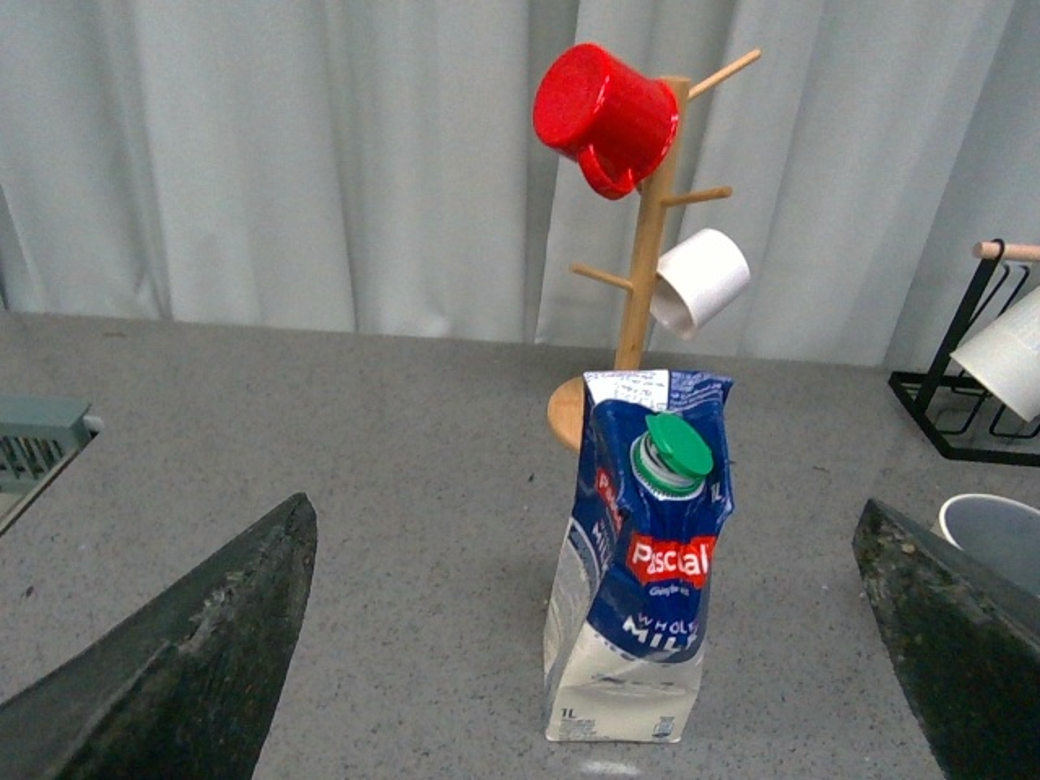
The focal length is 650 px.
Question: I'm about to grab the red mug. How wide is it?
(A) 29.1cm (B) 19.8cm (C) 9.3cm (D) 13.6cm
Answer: (C) 9.3cm

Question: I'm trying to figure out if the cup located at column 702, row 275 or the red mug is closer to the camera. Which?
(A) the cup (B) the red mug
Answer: (B) the red mug

